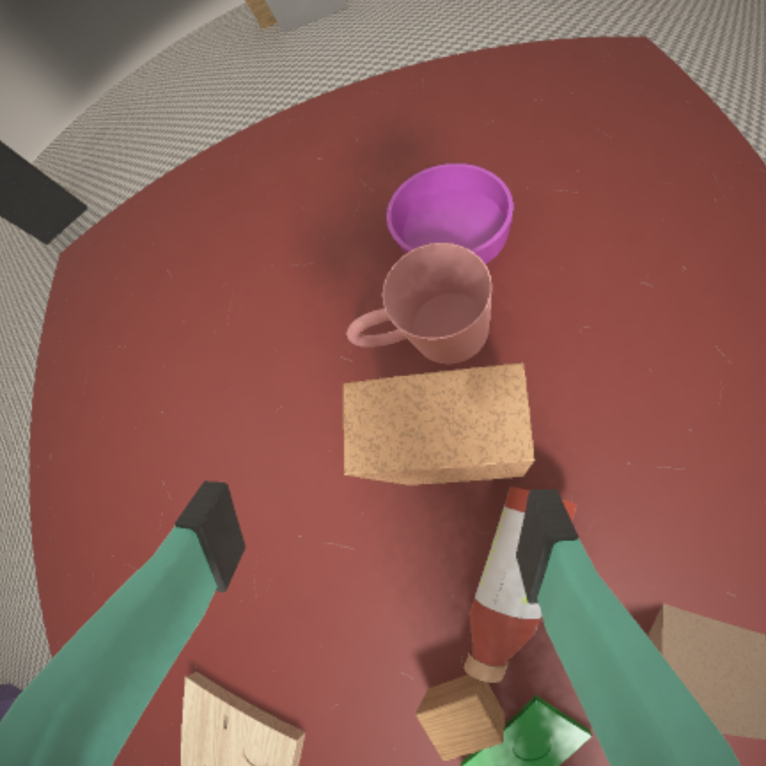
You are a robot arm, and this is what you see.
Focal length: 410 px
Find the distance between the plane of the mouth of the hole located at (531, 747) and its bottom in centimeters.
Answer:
0.4 centimeters.
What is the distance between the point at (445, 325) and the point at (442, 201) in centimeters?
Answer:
13.9 centimeters.
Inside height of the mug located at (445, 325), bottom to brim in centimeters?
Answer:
6.8 centimeters.
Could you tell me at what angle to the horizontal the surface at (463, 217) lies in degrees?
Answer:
0°.
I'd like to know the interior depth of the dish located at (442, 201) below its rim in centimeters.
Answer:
3.0 centimeters.
